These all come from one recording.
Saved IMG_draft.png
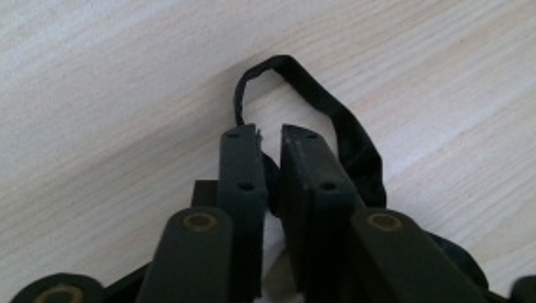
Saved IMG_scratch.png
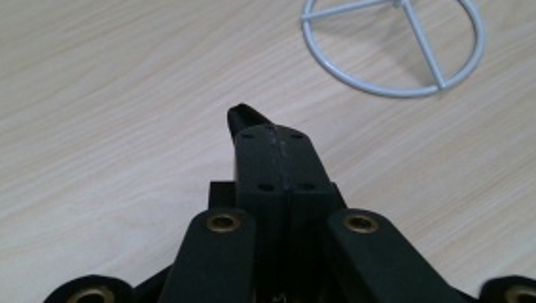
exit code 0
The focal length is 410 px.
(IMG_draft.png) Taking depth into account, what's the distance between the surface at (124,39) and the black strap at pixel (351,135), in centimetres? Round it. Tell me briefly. 7 centimeters or so.
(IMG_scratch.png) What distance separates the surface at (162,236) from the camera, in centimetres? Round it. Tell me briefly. Somewhere near 25 centimeters.
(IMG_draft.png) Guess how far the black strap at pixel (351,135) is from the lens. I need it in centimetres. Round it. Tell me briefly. 12 centimeters from the camera.
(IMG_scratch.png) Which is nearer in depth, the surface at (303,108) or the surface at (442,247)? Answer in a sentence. The surface at (442,247) is closest.
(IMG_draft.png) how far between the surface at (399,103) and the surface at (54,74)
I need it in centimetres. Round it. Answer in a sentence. That's roughly 11 centimeters.
